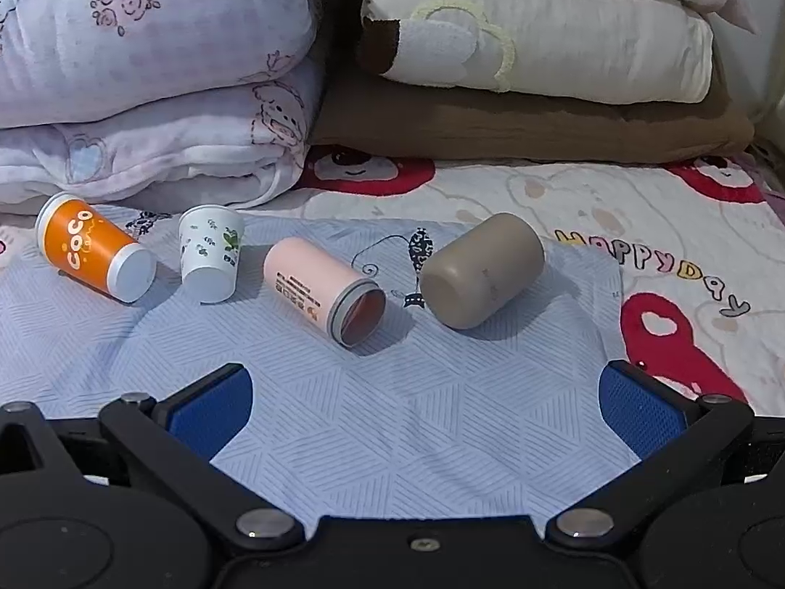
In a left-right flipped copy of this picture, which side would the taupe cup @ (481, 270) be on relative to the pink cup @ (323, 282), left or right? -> Left
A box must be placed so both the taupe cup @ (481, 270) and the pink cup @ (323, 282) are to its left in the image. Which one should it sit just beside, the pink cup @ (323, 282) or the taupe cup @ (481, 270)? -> The taupe cup
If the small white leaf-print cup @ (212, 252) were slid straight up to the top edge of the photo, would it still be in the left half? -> Yes
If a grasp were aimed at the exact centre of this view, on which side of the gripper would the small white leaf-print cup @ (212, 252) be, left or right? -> Left
